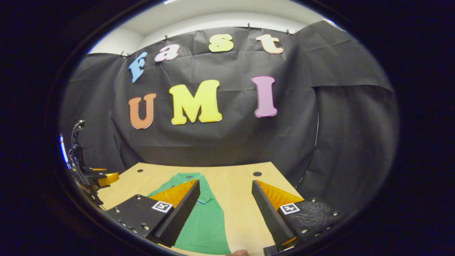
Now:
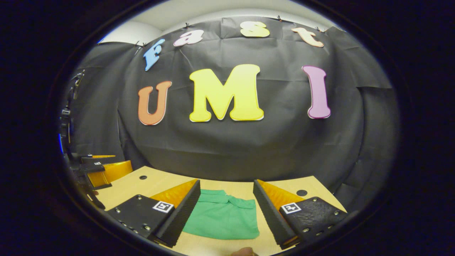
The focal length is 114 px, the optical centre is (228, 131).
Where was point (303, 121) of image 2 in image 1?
[251, 119]
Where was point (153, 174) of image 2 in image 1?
[147, 167]
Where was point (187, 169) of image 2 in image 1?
[173, 160]
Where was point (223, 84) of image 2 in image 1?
[193, 96]
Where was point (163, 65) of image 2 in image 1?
[147, 78]
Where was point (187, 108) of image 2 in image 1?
[169, 114]
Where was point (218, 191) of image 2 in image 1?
[195, 173]
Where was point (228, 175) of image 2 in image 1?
[201, 161]
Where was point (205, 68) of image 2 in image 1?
[180, 84]
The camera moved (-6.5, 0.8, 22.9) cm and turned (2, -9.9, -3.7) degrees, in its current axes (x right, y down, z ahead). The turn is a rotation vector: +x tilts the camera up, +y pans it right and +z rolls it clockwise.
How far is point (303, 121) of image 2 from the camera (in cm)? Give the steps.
Match in image 1: (251, 119)
Lens distortion: too large to triangulate
Estimated depth: about 43.5 cm
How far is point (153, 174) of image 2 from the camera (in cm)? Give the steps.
Match in image 1: (147, 167)
Lens distortion: too large to triangulate
Estimated depth: about 53.0 cm
